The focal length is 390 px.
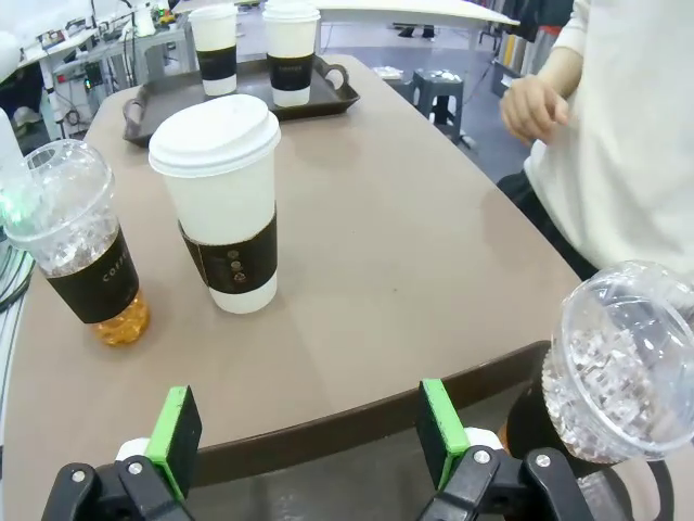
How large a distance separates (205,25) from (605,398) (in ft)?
2.36

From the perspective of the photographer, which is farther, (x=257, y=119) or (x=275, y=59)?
(x=275, y=59)

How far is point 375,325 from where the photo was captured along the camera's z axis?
13.06 inches

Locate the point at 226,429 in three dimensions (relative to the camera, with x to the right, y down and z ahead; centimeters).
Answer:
(-8.9, 11.5, 26.2)

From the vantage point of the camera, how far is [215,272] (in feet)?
0.95

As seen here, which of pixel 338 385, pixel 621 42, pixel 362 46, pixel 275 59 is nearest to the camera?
pixel 338 385

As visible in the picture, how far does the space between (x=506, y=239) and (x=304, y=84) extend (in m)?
0.40

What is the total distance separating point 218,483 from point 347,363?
0.14 meters

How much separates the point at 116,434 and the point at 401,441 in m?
0.22

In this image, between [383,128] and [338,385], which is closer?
[338,385]

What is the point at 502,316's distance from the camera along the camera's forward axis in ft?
1.12

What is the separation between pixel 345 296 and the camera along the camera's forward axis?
0.35 meters

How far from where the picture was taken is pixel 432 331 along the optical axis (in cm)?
32.8

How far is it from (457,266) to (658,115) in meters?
0.30

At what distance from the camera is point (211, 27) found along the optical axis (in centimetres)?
55.2

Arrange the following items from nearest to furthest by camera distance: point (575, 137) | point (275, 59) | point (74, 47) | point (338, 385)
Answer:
point (338, 385), point (575, 137), point (275, 59), point (74, 47)

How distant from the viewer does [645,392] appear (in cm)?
11.0

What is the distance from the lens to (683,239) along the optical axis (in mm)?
343

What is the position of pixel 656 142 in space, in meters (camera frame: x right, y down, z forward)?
(0.351, -0.145, 0.328)

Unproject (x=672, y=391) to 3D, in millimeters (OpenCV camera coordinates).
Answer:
(121, 45, 104)

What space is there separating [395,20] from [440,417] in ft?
6.65

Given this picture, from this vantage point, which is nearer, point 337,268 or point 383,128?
point 337,268

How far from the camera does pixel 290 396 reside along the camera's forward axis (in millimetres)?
283
